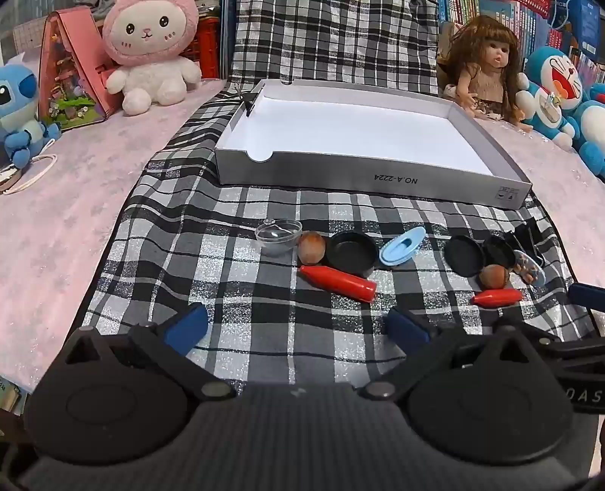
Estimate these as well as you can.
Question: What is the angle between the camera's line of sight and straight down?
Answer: about 42°

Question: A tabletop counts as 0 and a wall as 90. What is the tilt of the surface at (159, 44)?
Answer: about 68°

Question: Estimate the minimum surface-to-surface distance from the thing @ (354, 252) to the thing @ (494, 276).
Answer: about 0.077 m

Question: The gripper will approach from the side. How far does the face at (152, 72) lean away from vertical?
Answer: about 10°

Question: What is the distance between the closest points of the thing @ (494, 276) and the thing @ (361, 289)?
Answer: about 0.082 m

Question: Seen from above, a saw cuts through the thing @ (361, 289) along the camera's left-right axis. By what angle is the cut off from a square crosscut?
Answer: about 71°

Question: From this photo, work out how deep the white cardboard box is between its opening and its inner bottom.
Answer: about 0.032 m

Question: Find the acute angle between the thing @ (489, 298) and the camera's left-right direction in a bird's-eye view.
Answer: about 5°

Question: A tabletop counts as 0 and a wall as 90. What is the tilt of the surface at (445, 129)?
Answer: about 1°

